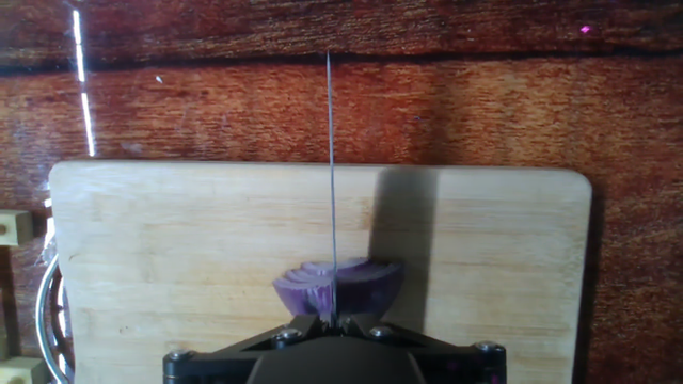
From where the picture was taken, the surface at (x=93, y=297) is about 32.3cm away.
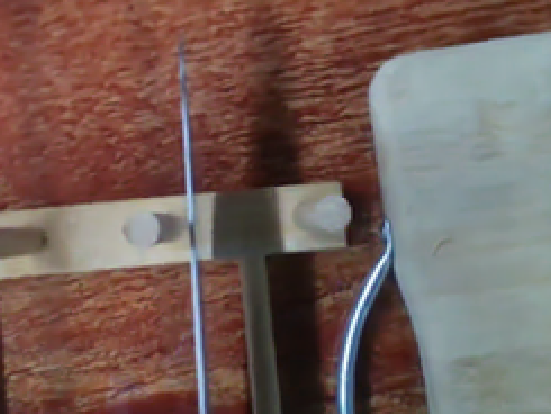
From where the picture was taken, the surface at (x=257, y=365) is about 33.0cm away.
